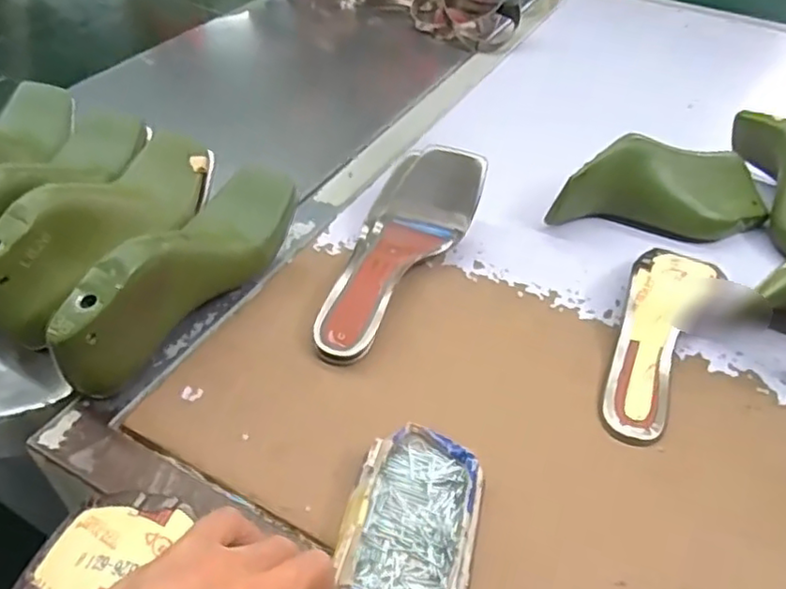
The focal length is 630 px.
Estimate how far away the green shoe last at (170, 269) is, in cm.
51.4
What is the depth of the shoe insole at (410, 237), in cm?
56.2
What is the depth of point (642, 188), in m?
0.585
